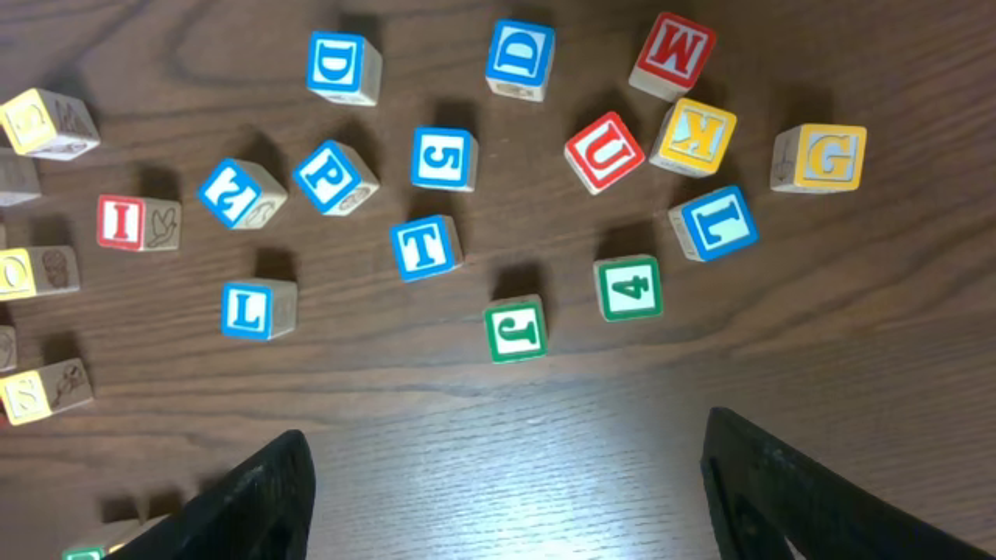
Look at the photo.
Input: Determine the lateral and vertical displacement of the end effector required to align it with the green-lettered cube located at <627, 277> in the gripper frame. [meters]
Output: 0.068 m to the right, 0.036 m down
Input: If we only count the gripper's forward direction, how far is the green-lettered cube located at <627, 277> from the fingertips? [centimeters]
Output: 16.4 cm
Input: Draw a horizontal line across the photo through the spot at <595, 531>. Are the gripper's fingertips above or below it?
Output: above
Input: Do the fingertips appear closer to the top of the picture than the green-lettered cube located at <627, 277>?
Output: no
